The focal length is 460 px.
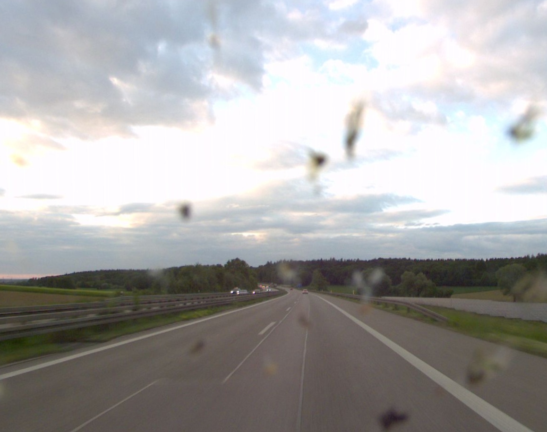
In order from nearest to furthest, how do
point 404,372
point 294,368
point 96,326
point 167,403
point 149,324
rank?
point 167,403, point 404,372, point 294,368, point 96,326, point 149,324

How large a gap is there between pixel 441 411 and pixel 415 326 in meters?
12.3

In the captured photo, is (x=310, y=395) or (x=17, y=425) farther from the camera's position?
(x=310, y=395)

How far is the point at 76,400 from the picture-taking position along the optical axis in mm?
6388

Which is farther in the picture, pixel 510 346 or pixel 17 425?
pixel 510 346

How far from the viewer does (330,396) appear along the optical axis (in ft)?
19.9

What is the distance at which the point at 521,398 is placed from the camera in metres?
5.57

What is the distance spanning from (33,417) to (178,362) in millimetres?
4193

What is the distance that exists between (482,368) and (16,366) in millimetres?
9289

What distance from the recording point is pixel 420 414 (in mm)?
5060

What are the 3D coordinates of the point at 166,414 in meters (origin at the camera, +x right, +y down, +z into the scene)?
(-1.30, 2.40, 5.42)

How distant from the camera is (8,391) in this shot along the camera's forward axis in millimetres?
7143

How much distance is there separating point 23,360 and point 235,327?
8.87 metres

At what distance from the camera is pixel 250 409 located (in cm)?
559

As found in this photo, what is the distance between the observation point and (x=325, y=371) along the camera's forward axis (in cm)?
797

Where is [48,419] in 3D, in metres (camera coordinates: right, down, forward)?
(-2.72, 2.44, 5.49)

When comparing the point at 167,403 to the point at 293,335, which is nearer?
the point at 167,403

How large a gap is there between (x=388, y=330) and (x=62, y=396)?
1156 cm

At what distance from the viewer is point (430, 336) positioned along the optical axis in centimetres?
1317

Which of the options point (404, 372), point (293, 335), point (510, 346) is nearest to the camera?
point (404, 372)

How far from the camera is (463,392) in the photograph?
19.8 ft

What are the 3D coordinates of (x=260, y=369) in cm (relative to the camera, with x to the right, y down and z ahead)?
(-24, 285, 833)

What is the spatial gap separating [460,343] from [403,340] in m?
1.56
